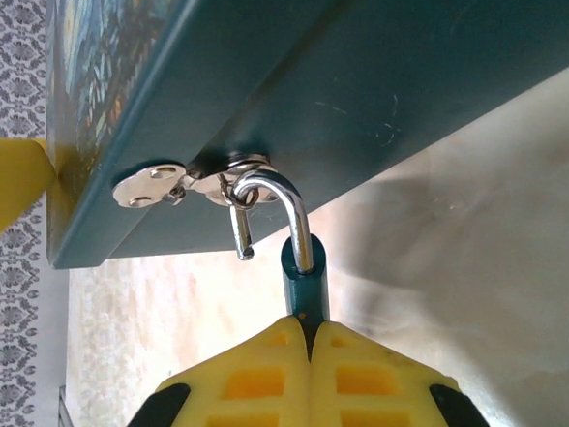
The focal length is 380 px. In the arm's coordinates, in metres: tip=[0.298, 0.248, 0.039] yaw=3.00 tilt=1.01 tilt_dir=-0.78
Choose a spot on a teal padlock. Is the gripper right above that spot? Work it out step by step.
Teal padlock: pixel (304, 276)
Going straight down, the gripper lands at: (390, 324)
Error right in the image: about 0.002 m
Error up in the image: about 0.016 m
Image right, in the arm's axes = (cos(yaw), sin(yaw)) = (cos(3.00), sin(3.00)) = (-0.990, 0.141)
Image up, in the arm's axes = (-sin(yaw), cos(yaw)) = (-0.141, -0.990)
Move = error right * image right + error up * image up = 0.002 * (-0.990, 0.141) + 0.016 * (-0.141, -0.990) = (-0.004, -0.016) m
New position = tip + move = (0.298, 0.248) + (-0.004, -0.016) = (0.294, 0.232) m
Length of the move = sqrt((-0.004)^2 + (-0.016)^2) = 0.016 m
Lined up (within 0.02 m)? 0.016 < 0.02, so yes
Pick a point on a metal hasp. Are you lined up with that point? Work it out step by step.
Metal hasp: pixel (155, 185)
Going straight down, the gripper lands at: (390, 324)
Error right in the image: about -0.006 m
Error up in the image: about 0.036 m
Image right, in the arm's axes = (cos(yaw), sin(yaw)) = (cos(3.00), sin(3.00)) = (-0.990, 0.141)
Image up, in the arm's axes = (-sin(yaw), cos(yaw)) = (-0.141, -0.990)
Move = error right * image right + error up * image up = -0.006 * (-0.990, 0.141) + 0.036 * (-0.141, -0.990) = (0.001, -0.036) m
New position = tip + move = (0.298, 0.248) + (0.001, -0.036) = (0.299, 0.212) m
Length of the move = sqrt(0.001^2 + (-0.036)^2) = 0.036 m
Lined up (within 0.02 m)? 0.036 >= 0.02, so no
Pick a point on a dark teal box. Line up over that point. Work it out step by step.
Dark teal box: pixel (387, 68)
Going straight down, the gripper lands at: (390, 324)
Error right in the image: about 0.035 m
Error up in the image: about 0.054 m
Image right, in the arm's axes = (cos(yaw), sin(yaw)) = (cos(3.00), sin(3.00)) = (-0.990, 0.141)
Image up, in the arm's axes = (-sin(yaw), cos(yaw)) = (-0.141, -0.990)
Move = error right * image right + error up * image up = 0.035 * (-0.990, 0.141) + 0.054 * (-0.141, -0.990) = (-0.042, -0.049) m
New position = tip + move = (0.298, 0.248) + (-0.042, -0.049) = (0.256, 0.199) m
Length of the move = sqrt((-0.042)^2 + (-0.049)^2) = 0.065 m
Already lined up (within 0.02 m)? 0.065 >= 0.02, so no
